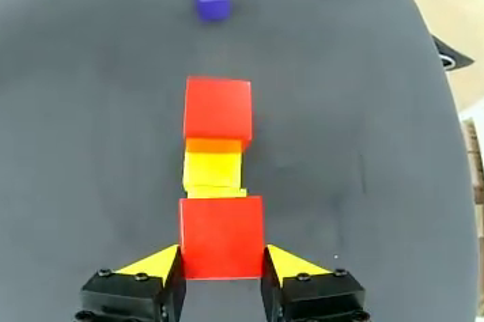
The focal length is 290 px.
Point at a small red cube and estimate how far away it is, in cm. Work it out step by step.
Pixel: (220, 237)
Endpoints: (179, 240), (262, 237)
Span in pixels = √((262 − 179)² + (240 − 237)²) = 83 px
Physical span ≈ 3.2 cm
Distance from the camera = focal length × physical span / span in pixels = 290 × 3.2 / 83 = 11.2 cm
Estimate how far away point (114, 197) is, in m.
0.223
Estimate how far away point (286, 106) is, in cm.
26.7
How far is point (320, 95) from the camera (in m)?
0.276
